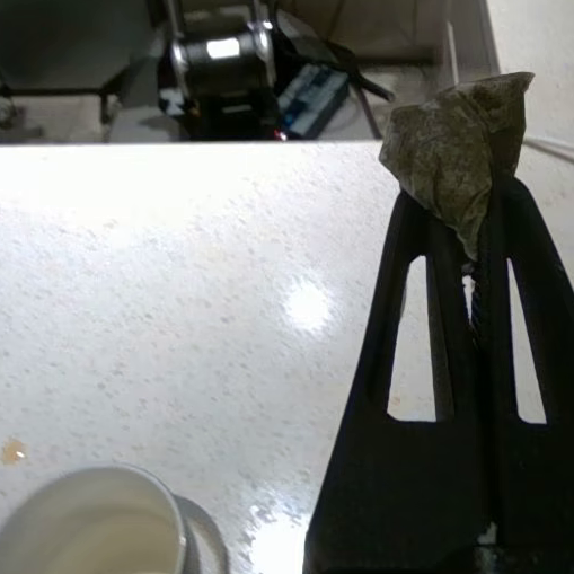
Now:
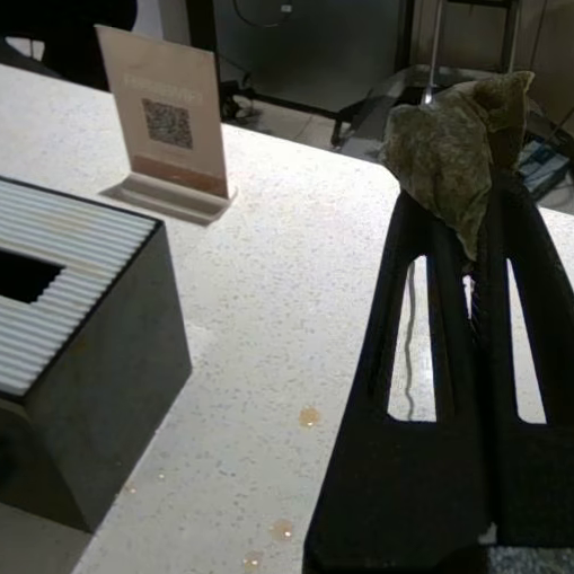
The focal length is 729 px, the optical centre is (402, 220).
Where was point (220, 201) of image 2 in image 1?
out of view
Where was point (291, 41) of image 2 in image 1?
[27, 24]
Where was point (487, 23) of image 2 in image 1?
out of view
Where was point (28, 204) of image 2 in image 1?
out of view
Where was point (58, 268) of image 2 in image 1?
out of view
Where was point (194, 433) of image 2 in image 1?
out of view
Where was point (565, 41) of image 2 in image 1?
out of view
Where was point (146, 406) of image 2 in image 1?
out of view
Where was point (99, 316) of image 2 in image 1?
out of view
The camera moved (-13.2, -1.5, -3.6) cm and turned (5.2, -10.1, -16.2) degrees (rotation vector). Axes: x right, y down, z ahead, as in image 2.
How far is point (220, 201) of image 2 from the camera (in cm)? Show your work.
Match in image 1: out of view, so can't triangulate
Estimated depth ≈ 65.9 cm
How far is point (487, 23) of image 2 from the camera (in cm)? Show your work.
Match in image 1: out of view, so can't triangulate
Estimated depth ≈ 149.7 cm
